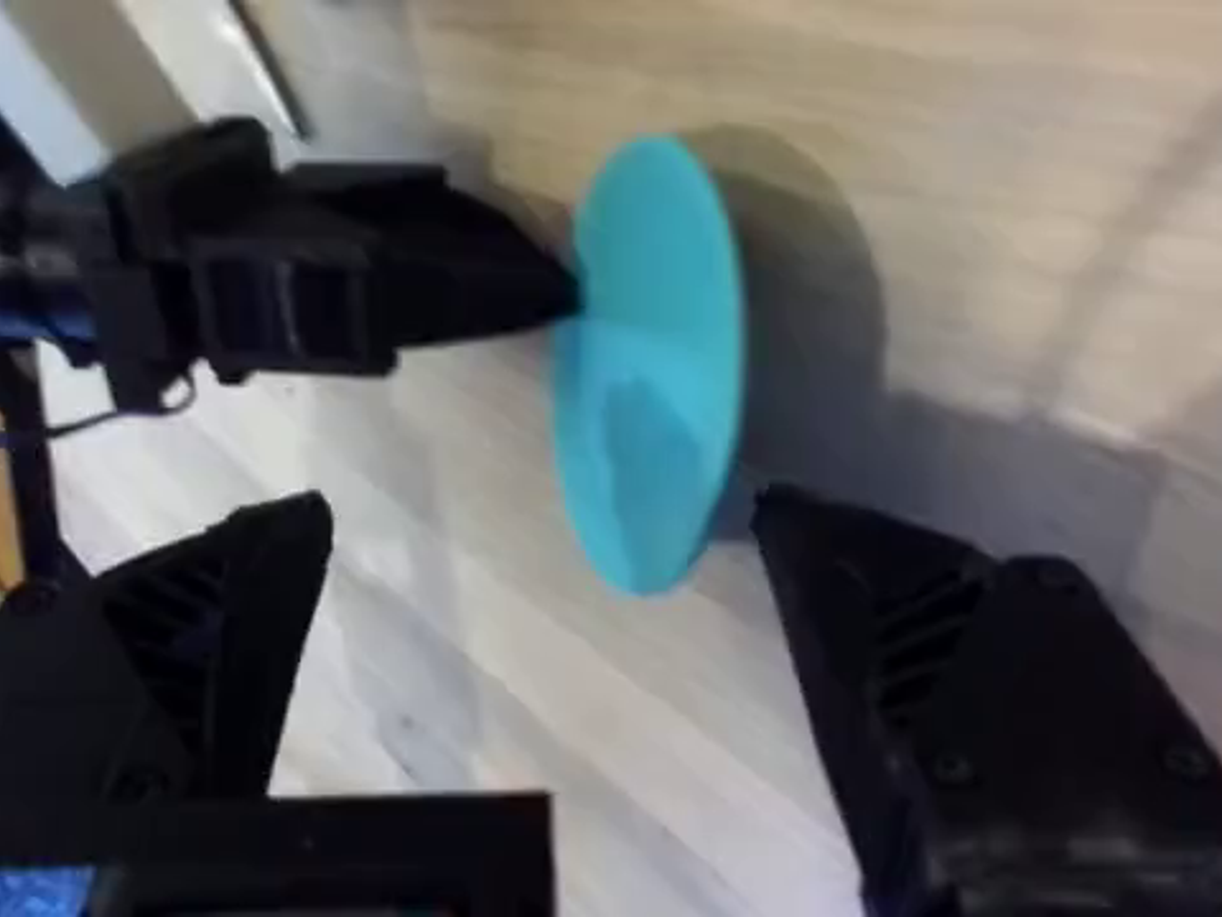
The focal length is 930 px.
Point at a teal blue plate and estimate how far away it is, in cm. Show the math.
Pixel: (653, 345)
Endpoints: (649, 138), (649, 592)
Size in pixels = 592 - 138 = 454 px
Physical size ≈ 11.0 cm
Depth = focal length · physical size / size in pixels = 930 · 11.0 / 454 = 22.5 cm
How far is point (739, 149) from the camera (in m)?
0.234
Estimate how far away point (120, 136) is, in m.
0.252
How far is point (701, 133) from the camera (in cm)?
24.0
